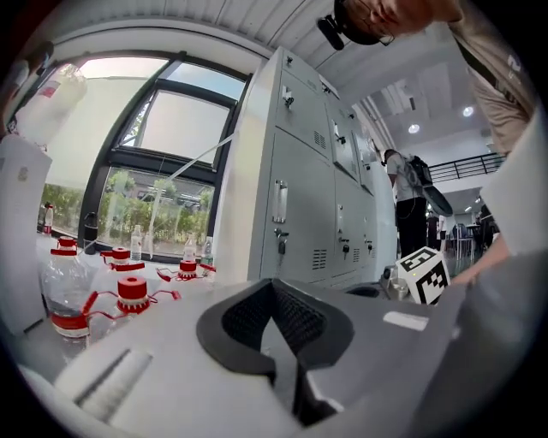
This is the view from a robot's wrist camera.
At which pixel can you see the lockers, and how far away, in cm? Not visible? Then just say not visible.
x=307, y=198, 37 centimeters
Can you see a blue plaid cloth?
no
